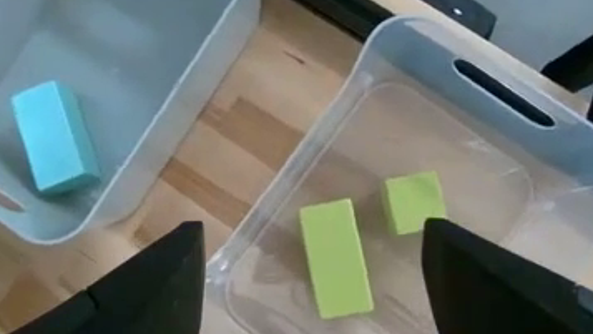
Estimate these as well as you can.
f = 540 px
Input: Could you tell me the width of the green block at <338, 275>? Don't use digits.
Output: Three centimetres
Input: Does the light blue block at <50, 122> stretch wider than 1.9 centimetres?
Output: Yes
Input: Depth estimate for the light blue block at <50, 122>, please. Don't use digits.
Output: Thirty-one centimetres
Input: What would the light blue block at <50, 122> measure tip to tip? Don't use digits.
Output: Six centimetres
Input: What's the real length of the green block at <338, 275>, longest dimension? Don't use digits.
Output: Six centimetres
